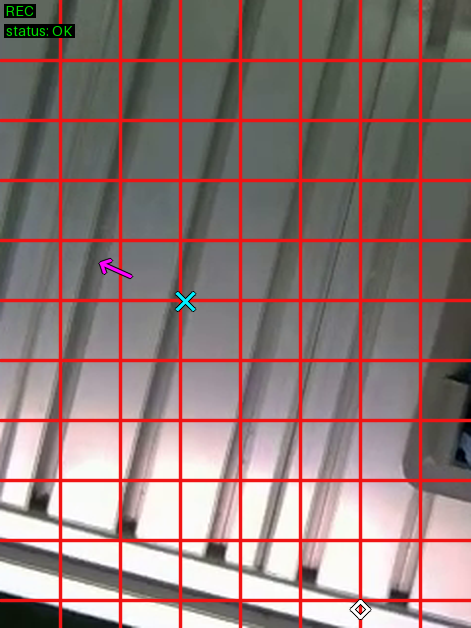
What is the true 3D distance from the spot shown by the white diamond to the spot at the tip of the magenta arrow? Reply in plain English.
The spot shown by the white diamond and the spot at the tip of the magenta arrow are 18.3 cm apart.
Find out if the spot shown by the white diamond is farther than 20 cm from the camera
Yep.
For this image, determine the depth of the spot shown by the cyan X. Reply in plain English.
The distance between the lens and the spot shown by the cyan X is 33.5 cm.
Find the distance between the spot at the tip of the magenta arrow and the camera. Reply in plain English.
Seen from the camera, the spot at the tip of the magenta arrow lies at a depth of 34.2 cm.
